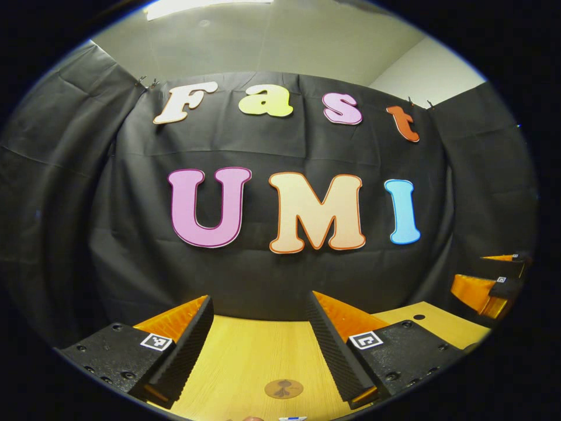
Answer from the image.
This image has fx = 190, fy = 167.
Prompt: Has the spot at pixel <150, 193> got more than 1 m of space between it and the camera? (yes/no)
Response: No.

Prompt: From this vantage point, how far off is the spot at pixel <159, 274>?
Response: The spot at pixel <159, 274> sits about 59.1 cm away.

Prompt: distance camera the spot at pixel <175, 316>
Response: Somewhere near 9.2 cm.

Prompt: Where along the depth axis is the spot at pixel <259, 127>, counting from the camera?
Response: It's about 73.6 cm away.

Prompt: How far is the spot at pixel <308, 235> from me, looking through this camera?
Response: The depth is 63.4 cm.

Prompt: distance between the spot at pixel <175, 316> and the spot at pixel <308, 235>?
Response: I'd say 56.7 cm.

